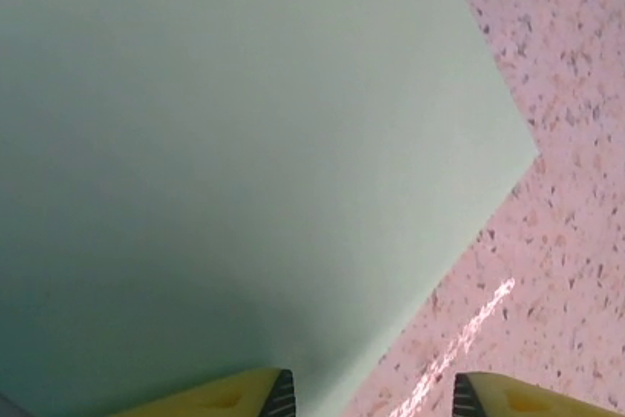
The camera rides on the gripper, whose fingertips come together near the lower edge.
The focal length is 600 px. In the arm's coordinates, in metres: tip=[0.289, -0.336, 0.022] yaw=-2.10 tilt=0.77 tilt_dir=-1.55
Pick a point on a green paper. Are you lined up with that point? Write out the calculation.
Green paper: at (201, 126)
Where the gripper would land if it went straight down: (331, 374)
Gap right in the image ≈ -0.022 m
Gap up in the image ≈ 0.043 m
Image right, in the arm's axes = (cos(yaw), sin(yaw)) = (cos(-2.10), sin(-2.10)) = (-0.505, -0.863)
Image up, in the arm's axes = (-sin(yaw), cos(yaw)) = (0.863, -0.505)
Move = gap right * image right + gap up * image up = -0.022 * (-0.505, -0.863) + 0.043 * (0.863, -0.505) = (0.048, -0.003) m
Target = tip + move = (0.289, -0.336) + (0.048, -0.003) = (0.337, -0.339) m
Length of the move = sqrt(0.048^2 + (-0.003)^2) = 0.048 m
Lined up (within 0.02 m)? 0.048 >= 0.02, so no
